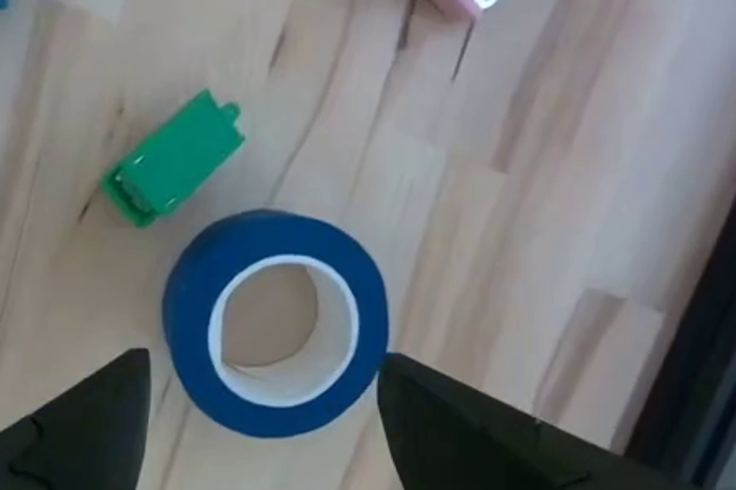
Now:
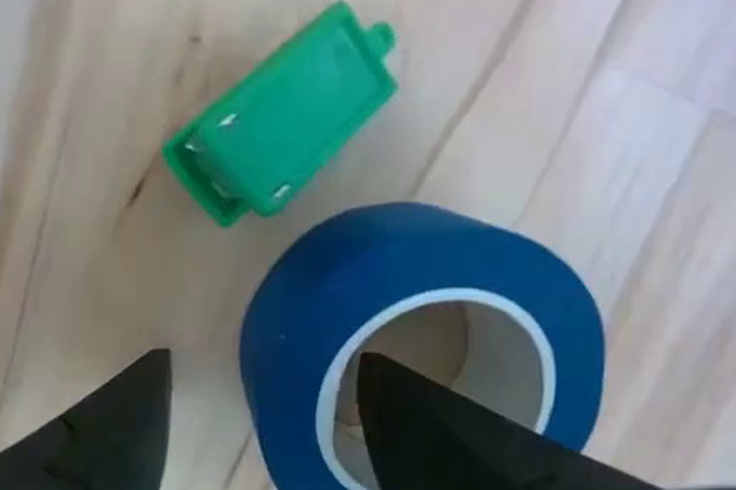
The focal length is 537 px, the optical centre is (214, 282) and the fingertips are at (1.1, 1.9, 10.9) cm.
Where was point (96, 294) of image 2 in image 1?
[59, 280]
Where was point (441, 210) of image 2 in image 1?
[282, 214]
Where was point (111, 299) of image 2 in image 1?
[69, 283]
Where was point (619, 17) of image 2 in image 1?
[386, 91]
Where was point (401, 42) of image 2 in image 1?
[246, 112]
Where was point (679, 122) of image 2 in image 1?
[430, 159]
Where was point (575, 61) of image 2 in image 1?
[361, 120]
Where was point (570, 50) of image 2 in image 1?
[358, 112]
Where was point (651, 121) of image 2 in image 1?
[413, 156]
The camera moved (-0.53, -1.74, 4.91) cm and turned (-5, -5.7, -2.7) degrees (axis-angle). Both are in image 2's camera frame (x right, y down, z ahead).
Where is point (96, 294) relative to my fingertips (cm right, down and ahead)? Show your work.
Same point in image 1: (59, 280)
Lens distortion: small
With the camera's turn undone = (59, 280) rotated by (5, 5.7, 2.7) degrees = (116, 228)
Parallax in y = 228 - 294 = -66 px
Pixels from centre = 228 - 282 = -54 px
Depth = (focal length * move down - pixels from centre * move ahead) / parallax = (537 * (-1.74) - (-54) * 4.91) / (-66) = (-934.38 - (-265.14)) / (-66) = -669.24 / (-66) = 10.1 cm
Right of the camera = (x - centre x) * depth / focal length = (96 - 214) * 10.1 / 537 = -2.2 cm
Down from the camera = (y - centre y) * depth / focal length = (294 - 282) * 10.1 / 537 = 0.2 cm
Offset = (right, down, depth) - fingertips = (-2.2, 0.2, 10.1) - (1.1, 1.9, 10.9) = (-3.3, -1.7, -0.8) cm
Between the fingers? maybe
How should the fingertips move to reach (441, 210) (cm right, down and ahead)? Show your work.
Same point in image 1: (282, 214)
Lens distortion: small
With the camera's turn undone = (282, 214) rotated by (5, 5.7, 2.7) degrees = (343, 169)
Parallax in x = 343 - 441 = -98 px
Pixels from centre = 343 - 214 = 129 px
Depth = (focal length * move right - pixels from centre * move ahead) / parallax = (537 * (-0.53) - 129 * 4.91) / (-98) = (-284.61 - 633.39) / (-98) = -918 / (-98) = 9.4 cm
Right of the camera = (x - centre x) * depth / focal length = (441 - 214) * 9.4 / 537 = 4.0 cm
Down from the camera = (y - centre y) * depth / focal length = (210 - 282) * 9.4 / 537 = -1.3 cm
Offset = (right, down, depth) - fingertips = (4.0, -1.3, 9.4) - (1.1, 1.9, 10.9) = (2.9, -3.2, -1.5) cm
Between the fingers? no
